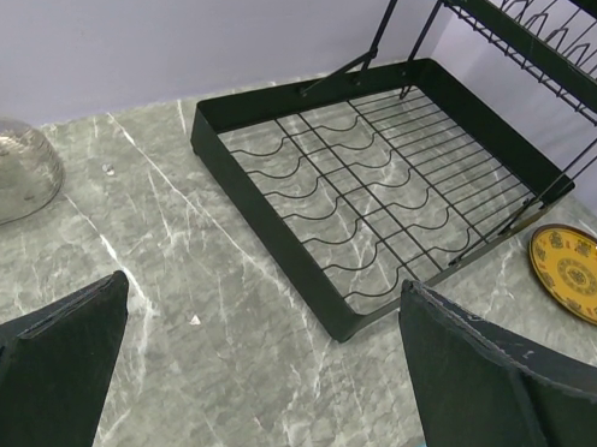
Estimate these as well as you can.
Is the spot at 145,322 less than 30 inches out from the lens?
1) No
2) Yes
2
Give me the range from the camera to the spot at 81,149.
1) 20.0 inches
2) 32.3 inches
1
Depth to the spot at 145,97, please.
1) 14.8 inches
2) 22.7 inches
2
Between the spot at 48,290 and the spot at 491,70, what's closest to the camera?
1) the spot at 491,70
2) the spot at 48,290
2
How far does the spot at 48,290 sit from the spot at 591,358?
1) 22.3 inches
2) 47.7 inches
1
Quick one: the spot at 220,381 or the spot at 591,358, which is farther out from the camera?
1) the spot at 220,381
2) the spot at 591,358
2
